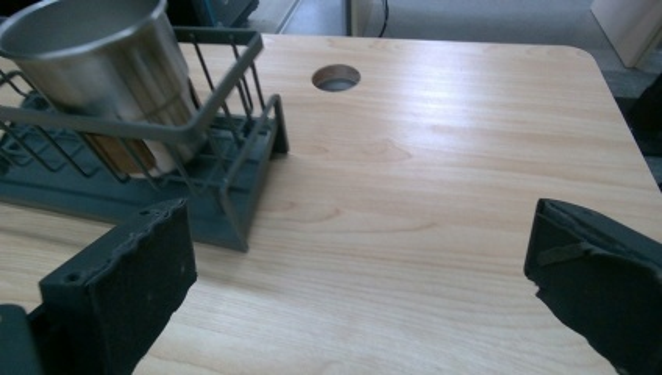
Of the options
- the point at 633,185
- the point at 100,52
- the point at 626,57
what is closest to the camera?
the point at 100,52

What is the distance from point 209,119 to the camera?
156mm

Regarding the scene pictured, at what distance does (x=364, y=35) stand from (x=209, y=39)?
167.8 centimetres

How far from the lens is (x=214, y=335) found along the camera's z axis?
0.631ft

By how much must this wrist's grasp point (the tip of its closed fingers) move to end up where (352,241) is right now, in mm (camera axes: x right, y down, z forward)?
(6, 27, 111)

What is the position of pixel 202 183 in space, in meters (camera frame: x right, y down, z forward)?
(-0.076, -0.003, 0.201)

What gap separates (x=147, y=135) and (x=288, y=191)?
11.7 centimetres

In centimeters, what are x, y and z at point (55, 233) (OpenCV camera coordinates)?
(-20.0, 3.3, 24.6)

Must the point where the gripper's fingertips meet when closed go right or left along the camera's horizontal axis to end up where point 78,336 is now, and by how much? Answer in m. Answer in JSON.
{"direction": "left", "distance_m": 0.051}

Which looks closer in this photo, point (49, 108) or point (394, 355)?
point (394, 355)

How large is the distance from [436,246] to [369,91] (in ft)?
0.566

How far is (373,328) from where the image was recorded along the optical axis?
0.188 m

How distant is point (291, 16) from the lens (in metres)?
1.954

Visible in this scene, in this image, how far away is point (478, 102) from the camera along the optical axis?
304 millimetres

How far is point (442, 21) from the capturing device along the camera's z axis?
180.5 cm

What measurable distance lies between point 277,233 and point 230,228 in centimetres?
3.2

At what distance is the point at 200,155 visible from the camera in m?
0.234

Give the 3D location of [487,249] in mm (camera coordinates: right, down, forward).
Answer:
(100, 38, 213)

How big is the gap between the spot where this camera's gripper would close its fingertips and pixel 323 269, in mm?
109

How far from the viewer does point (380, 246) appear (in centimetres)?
22.0

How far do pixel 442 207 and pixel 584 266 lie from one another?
0.168 metres

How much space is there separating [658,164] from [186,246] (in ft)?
4.846

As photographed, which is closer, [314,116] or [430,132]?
[430,132]

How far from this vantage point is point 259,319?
19.6 cm

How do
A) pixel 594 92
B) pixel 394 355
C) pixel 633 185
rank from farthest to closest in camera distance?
pixel 594 92, pixel 633 185, pixel 394 355

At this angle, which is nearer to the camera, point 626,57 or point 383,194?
point 383,194

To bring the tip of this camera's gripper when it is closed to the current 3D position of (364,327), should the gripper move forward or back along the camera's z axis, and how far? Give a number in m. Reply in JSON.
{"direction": "forward", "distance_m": 0.077}
